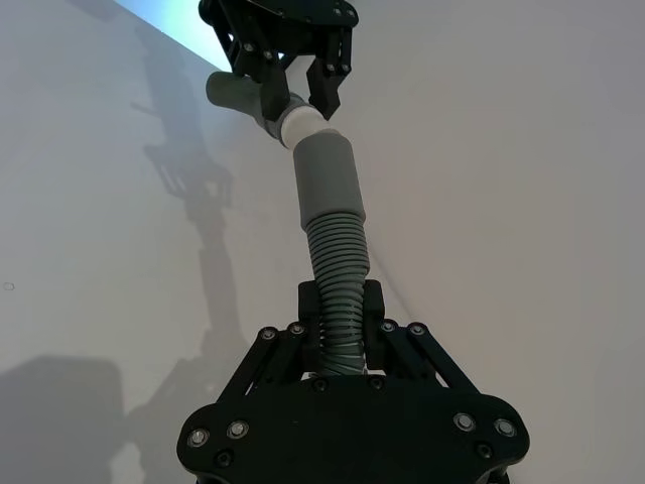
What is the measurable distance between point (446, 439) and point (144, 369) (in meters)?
0.167

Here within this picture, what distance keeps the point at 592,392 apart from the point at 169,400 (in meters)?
0.400

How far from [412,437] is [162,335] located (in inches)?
6.98

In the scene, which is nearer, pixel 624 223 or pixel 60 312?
pixel 60 312

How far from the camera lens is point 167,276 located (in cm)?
27.1

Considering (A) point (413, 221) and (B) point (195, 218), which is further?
(A) point (413, 221)

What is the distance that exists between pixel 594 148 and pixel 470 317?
0.770 feet

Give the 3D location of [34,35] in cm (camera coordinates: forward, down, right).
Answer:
(33.9, -17.8, -25.0)

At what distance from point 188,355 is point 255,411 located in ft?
0.470

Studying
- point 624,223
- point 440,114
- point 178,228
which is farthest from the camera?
point 440,114

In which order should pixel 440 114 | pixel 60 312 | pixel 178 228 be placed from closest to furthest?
pixel 60 312
pixel 178 228
pixel 440 114

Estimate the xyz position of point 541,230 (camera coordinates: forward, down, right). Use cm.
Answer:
(44.6, -1.3, 24.6)

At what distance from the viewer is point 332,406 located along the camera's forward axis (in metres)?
0.114

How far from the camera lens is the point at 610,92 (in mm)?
435

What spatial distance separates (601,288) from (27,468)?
18.47 inches

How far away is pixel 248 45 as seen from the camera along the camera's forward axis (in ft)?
0.711

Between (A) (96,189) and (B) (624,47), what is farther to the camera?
(B) (624,47)

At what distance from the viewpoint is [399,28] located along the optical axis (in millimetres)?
615

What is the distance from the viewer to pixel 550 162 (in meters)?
0.452

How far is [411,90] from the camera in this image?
23.06 inches

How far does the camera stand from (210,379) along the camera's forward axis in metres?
0.237

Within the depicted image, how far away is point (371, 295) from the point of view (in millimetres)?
160

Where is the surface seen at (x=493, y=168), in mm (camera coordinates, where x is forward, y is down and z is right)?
(493, -91, 211)
